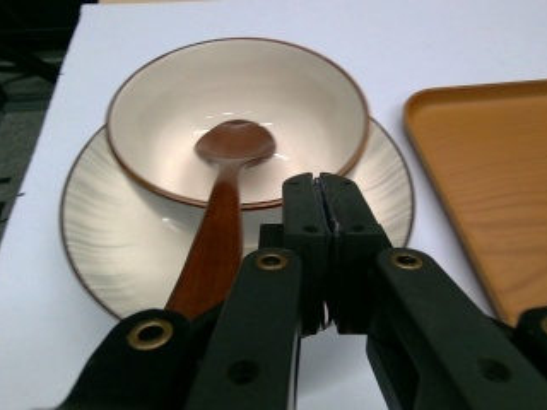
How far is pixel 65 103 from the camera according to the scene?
282mm

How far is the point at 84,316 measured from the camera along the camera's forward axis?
0.601 feet

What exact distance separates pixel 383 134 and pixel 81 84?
234 mm

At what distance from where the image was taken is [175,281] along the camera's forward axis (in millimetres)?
184

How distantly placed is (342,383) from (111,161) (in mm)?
171

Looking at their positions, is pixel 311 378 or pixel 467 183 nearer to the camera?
pixel 311 378

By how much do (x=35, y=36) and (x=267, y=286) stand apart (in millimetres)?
1707

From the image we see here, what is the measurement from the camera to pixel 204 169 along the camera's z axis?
208mm

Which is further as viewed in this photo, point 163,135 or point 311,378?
point 163,135

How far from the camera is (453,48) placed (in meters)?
0.33

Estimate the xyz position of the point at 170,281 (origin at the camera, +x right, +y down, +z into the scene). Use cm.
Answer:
(-5.0, 3.7, 18.4)

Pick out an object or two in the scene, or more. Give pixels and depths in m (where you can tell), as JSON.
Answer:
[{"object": "wooden spoon", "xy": [221, 212]}, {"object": "plate", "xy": [113, 238], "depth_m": 0.195}, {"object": "bowl", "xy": [187, 103], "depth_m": 0.206}]

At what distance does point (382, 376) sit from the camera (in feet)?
0.25

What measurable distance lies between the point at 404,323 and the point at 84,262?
15.2 cm

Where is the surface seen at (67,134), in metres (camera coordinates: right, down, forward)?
(-0.141, -0.049, 0.262)

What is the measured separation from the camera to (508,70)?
31.2 cm

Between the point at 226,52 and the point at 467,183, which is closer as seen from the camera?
the point at 226,52

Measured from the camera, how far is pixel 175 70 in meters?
0.20
